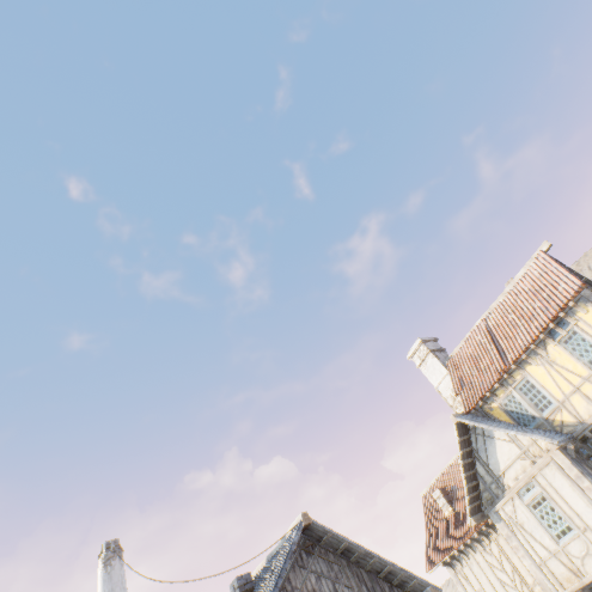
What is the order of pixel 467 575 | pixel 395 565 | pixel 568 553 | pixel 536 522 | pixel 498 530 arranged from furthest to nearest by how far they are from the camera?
pixel 467 575 → pixel 498 530 → pixel 536 522 → pixel 568 553 → pixel 395 565

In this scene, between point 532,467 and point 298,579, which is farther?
point 532,467

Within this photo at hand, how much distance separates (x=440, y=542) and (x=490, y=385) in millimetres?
8261

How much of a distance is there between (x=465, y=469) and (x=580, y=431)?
4.42 m

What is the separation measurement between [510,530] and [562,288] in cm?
901

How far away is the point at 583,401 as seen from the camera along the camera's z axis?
12672 millimetres

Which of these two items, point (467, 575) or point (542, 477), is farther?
point (467, 575)

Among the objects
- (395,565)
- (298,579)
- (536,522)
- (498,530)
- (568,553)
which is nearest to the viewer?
(298,579)

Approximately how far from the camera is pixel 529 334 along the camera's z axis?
557 inches

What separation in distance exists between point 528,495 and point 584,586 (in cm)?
269

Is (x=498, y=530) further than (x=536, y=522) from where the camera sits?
Yes

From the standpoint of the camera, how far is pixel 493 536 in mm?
15678

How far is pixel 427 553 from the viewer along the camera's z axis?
1831 cm

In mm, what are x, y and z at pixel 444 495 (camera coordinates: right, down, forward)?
(7181, 9499, 18493)

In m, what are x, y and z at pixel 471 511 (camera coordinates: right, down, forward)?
(6.81, 8.22, 14.80)

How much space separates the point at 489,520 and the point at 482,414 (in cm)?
416

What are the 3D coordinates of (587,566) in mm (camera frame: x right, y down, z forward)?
(9195, 8436, 11951)

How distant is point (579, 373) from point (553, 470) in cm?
340

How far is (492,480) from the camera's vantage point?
14802mm

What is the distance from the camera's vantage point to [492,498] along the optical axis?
1482 centimetres

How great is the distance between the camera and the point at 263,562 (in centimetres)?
1277

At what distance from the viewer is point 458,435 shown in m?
15.3

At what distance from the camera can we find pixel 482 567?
52.7 feet
